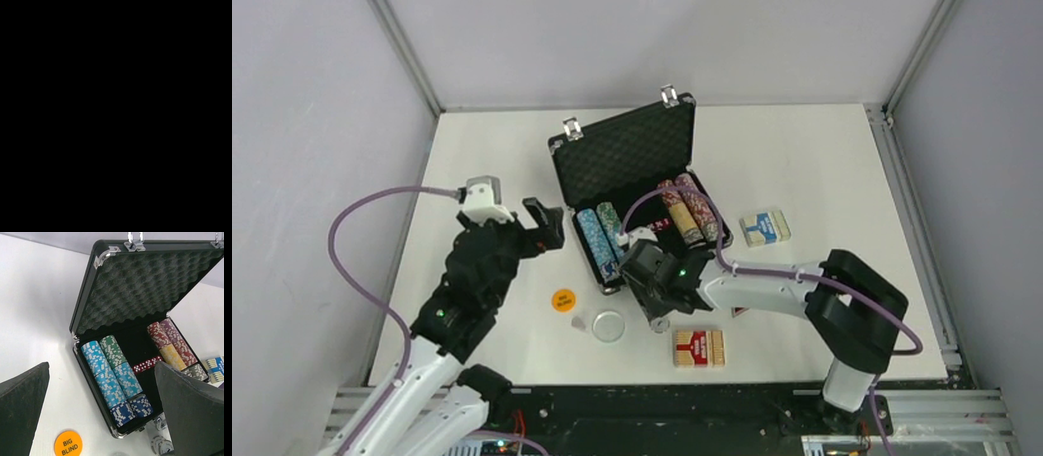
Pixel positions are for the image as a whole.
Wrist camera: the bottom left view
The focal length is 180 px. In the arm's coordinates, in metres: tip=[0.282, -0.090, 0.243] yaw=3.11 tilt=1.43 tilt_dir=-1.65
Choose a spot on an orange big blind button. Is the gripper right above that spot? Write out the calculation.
Orange big blind button: at (68, 444)
Going straight down, the gripper lands at: (63, 416)
Offset right in the image ≈ 0.012 m
Offset up in the image ≈ -0.047 m
Image right, in the arm's axes = (cos(yaw), sin(yaw)) = (cos(3.11), sin(3.11)) = (-1.000, 0.032)
Image up, in the arm's axes = (-sin(yaw), cos(yaw)) = (-0.032, -1.000)
Move = offset right × image right + offset up × image up = 0.012 × (-1.000, 0.032) + (-0.047) × (-0.032, -1.000) = (-0.010, 0.047) m
Target = tip + move = (0.282, -0.090) + (-0.010, 0.047) = (0.272, -0.043) m
Distance to move = √((-0.010)² + 0.047²) = 0.048 m
Lined up (within 0.02 m)? 0.048 ≥ 0.02, so no
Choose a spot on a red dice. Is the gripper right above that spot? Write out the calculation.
Red dice: at (148, 365)
Going straight down, the gripper lands at: (63, 416)
Offset right in the image ≈ 0.178 m
Offset up in the image ≈ 0.116 m
Image right, in the arm's axes = (cos(yaw), sin(yaw)) = (cos(3.11), sin(3.11)) = (-1.000, 0.032)
Image up, in the arm's axes = (-sin(yaw), cos(yaw)) = (-0.032, -1.000)
Move = offset right × image right + offset up × image up = 0.178 × (-1.000, 0.032) + 0.116 × (-0.032, -1.000) = (-0.182, -0.110) m
Target = tip + move = (0.282, -0.090) + (-0.182, -0.110) = (0.100, -0.200) m
Distance to move = √((-0.182)² + (-0.110)²) = 0.213 m
Lined up (within 0.02 m)? 0.213 ≥ 0.02, so no
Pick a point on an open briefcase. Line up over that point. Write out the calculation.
Open briefcase: at (149, 288)
Going straight down, the gripper lands at: (63, 416)
Offset right in the image ≈ 0.124 m
Offset up in the image ≈ 0.222 m
Image right, in the arm's axes = (cos(yaw), sin(yaw)) = (cos(3.11), sin(3.11)) = (-1.000, 0.032)
Image up, in the arm's axes = (-sin(yaw), cos(yaw)) = (-0.032, -1.000)
Move = offset right × image right + offset up × image up = 0.124 × (-1.000, 0.032) + 0.222 × (-0.032, -1.000) = (-0.131, -0.218) m
Target = tip + move = (0.282, -0.090) + (-0.131, -0.218) = (0.151, -0.308) m
Distance to move = √((-0.131)² + (-0.218)²) = 0.254 m
Lined up already (within 0.02 m)? 0.254 ≥ 0.02, so no
